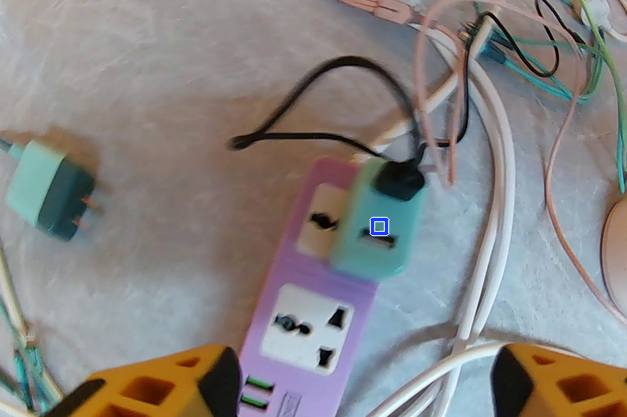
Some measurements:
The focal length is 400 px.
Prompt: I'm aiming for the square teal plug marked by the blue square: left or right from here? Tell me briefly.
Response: Right, that's it.

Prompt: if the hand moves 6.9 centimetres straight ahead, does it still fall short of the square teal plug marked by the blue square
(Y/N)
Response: N

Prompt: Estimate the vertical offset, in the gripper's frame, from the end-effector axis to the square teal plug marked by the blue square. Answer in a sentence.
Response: Moving 0.2 centimetres up aligns it.

